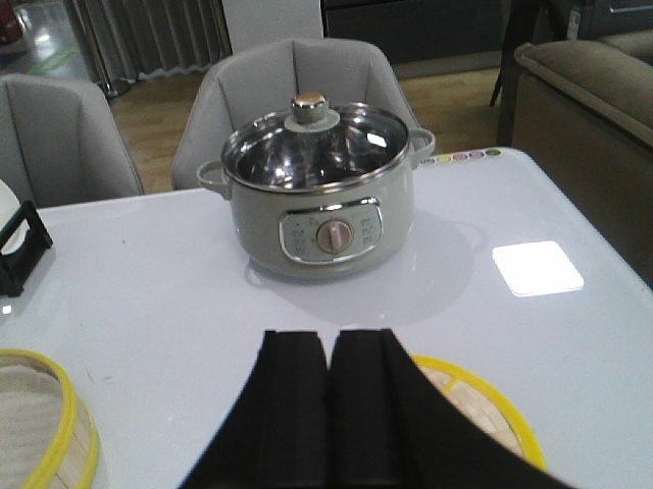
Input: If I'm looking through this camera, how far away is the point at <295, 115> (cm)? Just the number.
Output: 61.9
